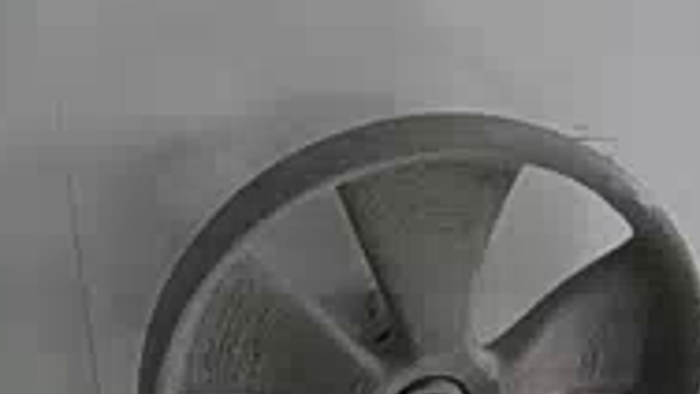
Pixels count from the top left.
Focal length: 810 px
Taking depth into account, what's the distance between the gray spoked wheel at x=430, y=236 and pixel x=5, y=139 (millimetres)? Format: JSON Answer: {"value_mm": 250}
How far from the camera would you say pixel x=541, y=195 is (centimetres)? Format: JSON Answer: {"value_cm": 48.3}
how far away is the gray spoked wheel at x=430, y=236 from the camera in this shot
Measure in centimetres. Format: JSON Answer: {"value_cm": 37.4}
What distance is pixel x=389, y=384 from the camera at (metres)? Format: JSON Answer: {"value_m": 0.386}
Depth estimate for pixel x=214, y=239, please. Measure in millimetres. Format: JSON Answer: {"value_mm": 356}
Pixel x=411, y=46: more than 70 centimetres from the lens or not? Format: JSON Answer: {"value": false}
